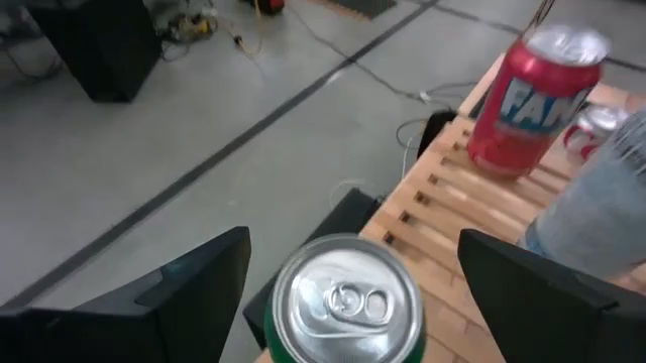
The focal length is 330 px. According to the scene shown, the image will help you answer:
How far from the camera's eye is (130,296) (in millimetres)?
61

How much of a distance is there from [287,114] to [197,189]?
2.183 ft

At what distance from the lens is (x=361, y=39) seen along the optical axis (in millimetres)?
2396

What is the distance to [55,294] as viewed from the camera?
1245 millimetres

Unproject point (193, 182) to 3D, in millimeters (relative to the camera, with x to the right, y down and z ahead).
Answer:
(-644, -13, 1584)

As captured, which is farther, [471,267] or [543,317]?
[471,267]

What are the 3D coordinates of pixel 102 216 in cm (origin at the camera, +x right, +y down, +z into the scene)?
(-100.9, 14.3, 146.3)

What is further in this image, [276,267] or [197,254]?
[276,267]

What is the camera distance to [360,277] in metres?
0.124

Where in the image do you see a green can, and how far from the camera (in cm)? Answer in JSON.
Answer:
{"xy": [346, 301], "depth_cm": 11.8}

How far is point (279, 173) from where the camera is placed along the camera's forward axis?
1.617 metres

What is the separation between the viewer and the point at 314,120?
185.7 cm

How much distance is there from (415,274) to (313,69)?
2.098 m

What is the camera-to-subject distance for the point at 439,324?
23.0cm

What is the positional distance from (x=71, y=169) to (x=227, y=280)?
1.997 m

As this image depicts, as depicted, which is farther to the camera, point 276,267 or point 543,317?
point 276,267

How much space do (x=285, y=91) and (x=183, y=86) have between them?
2.148 ft

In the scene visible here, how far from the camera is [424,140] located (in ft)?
2.050
